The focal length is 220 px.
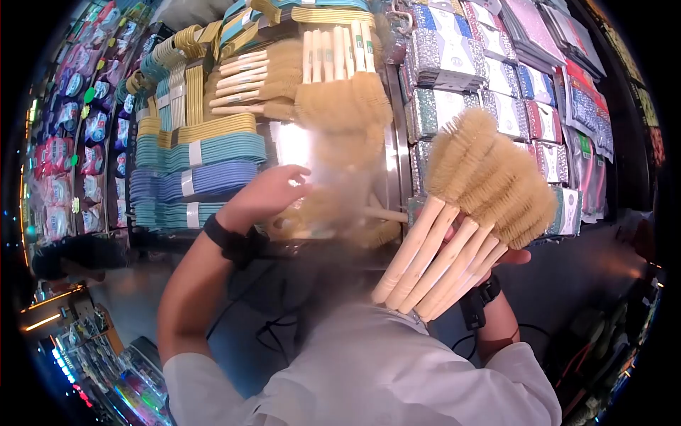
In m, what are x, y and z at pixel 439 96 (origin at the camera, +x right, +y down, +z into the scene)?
(0.177, -0.207, 0.312)

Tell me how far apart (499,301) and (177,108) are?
32.64 inches

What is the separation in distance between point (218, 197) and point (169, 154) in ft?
0.550

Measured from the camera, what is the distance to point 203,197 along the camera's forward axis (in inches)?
16.67

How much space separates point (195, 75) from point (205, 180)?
0.978ft

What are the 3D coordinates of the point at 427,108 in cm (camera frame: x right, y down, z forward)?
(15.5, -18.3, 32.3)

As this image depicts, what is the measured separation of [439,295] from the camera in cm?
23.0

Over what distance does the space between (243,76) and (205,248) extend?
428 mm

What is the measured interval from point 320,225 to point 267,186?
21.6 centimetres

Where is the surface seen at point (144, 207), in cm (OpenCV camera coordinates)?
(-46.5, -1.7, 37.0)

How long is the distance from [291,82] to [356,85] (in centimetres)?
14.8

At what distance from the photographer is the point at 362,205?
1.481 ft

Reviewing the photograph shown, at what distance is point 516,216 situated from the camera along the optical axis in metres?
0.190

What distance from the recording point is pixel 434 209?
0.205 meters

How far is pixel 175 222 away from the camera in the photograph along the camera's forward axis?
1.339 ft

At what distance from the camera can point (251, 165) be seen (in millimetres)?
470

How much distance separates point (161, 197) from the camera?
0.388 meters

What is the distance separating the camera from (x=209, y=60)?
1.450 ft
